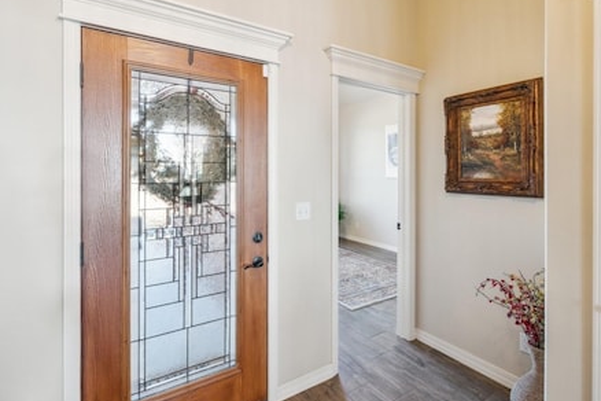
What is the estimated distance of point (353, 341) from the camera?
2.93m

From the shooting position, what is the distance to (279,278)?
213 cm

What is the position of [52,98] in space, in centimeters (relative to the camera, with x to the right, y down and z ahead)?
(-111, -46, 144)

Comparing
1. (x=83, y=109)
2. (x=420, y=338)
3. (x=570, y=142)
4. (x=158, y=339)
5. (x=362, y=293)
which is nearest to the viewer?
(x=570, y=142)

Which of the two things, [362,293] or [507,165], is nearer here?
[507,165]

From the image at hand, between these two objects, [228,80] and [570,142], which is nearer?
[570,142]

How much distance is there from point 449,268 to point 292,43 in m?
2.12

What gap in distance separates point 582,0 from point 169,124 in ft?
6.33

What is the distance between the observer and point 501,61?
2.19m

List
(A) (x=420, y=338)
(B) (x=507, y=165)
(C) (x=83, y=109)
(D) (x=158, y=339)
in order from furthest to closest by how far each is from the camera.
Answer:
(A) (x=420, y=338) > (B) (x=507, y=165) > (D) (x=158, y=339) > (C) (x=83, y=109)

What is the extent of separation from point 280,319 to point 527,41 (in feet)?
8.06

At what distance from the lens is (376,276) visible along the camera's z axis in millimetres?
4640

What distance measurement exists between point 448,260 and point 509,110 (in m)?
1.24

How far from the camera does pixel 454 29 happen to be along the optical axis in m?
2.46

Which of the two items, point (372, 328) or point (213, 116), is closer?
point (213, 116)

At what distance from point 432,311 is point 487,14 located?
2385 millimetres

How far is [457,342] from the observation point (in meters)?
2.63

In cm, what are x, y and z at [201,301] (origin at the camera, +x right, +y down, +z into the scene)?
(-56, 56, 189)

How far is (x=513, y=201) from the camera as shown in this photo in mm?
2206

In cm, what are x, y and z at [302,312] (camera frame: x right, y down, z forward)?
(2, 75, 227)

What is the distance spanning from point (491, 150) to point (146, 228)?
2.30 metres

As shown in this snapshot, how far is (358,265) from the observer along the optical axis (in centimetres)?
513

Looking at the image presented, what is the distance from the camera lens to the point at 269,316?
83.0 inches
